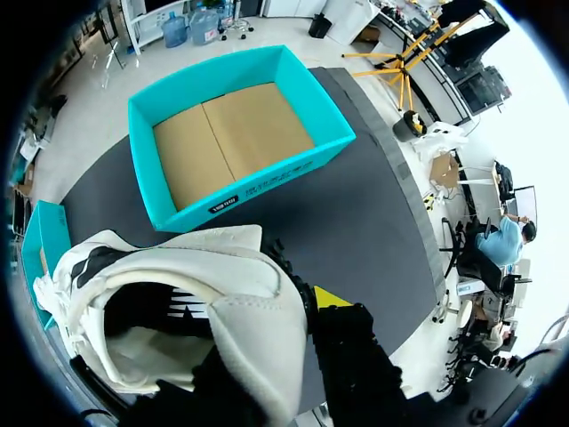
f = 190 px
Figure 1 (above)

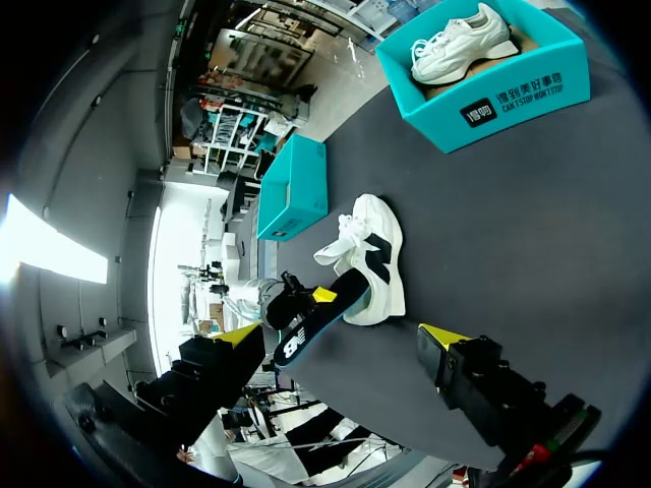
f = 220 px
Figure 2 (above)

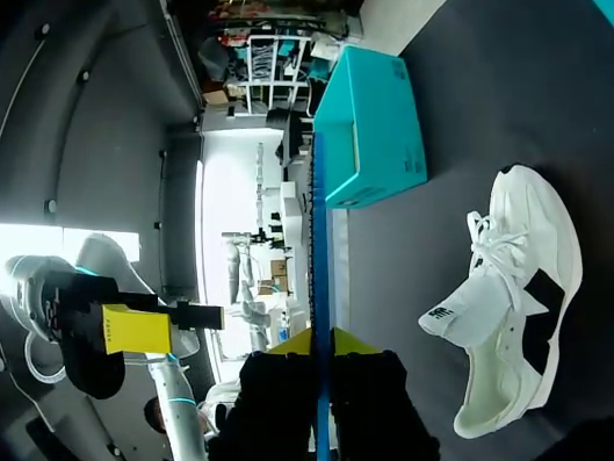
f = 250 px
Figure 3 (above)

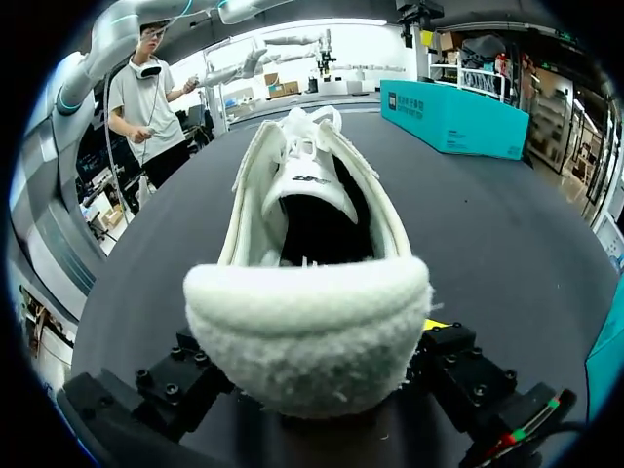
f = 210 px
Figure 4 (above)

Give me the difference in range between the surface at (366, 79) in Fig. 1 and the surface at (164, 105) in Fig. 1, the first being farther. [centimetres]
Close to 127.8 centimeters.
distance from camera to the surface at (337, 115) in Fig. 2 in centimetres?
Approximately 214.6 centimeters.
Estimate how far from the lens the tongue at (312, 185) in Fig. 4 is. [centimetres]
That's 10.7 centimeters.
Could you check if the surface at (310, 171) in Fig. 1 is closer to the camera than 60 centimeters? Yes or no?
yes
